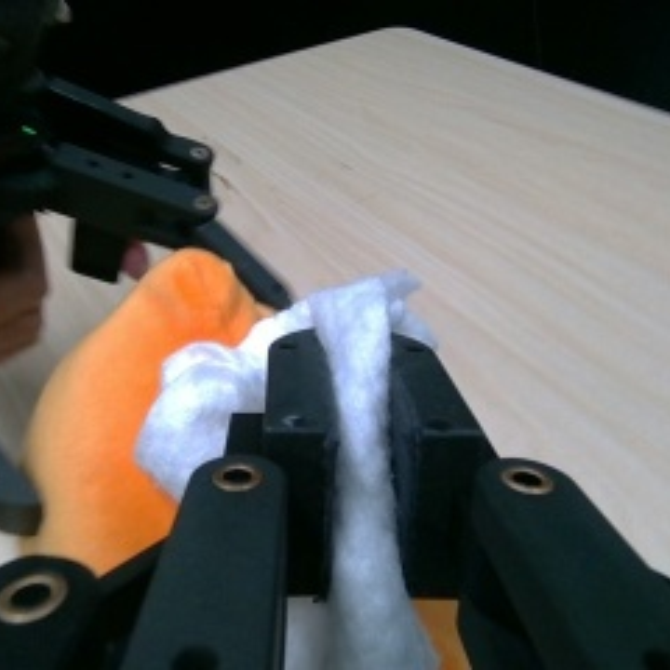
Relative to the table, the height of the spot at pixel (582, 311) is 0.000 m.
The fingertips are 0.128 m off the table.
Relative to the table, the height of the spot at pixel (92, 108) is 0.139 m.
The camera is 0.209 m above the table.
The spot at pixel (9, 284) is 0.092 m above the table.
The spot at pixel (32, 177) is 0.130 m above the table.
